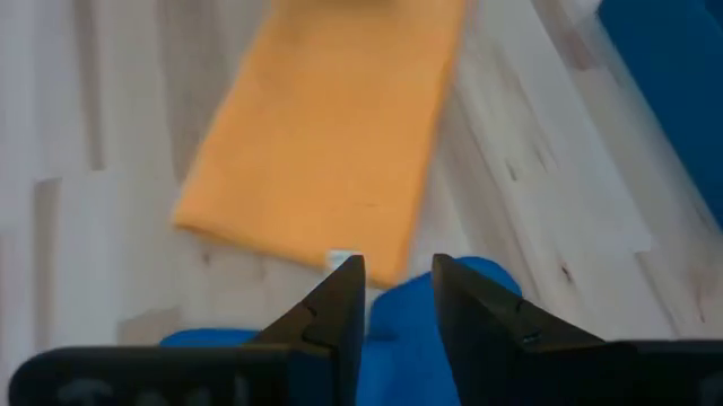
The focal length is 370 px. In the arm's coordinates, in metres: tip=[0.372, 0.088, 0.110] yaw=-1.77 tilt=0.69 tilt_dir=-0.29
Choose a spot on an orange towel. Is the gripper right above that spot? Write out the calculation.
Orange towel: at (305, 182)
Where the gripper would land: (363, 296)
Error right in the image ≈ -0.037 m
Error up in the image ≈ 0.069 m
Image right, in the arm's axes = (cos(yaw), sin(yaw)) = (cos(-1.77), sin(-1.77)) = (-0.198, -0.980)
Image up, in the arm's axes = (-sin(yaw), cos(yaw)) = (0.980, -0.198)
Move = error right × image right + error up × image up = -0.037 × (-0.198, -0.980) + 0.069 × (0.980, -0.198) = (0.075, 0.023) m
Target = tip + move = (0.372, 0.088) + (0.075, 0.023) = (0.447, 0.111) m
Distance to move = √(0.075² + 0.023²) = 0.078 m
Lined up (within 0.02 m)? 0.078 ≥ 0.02, so no
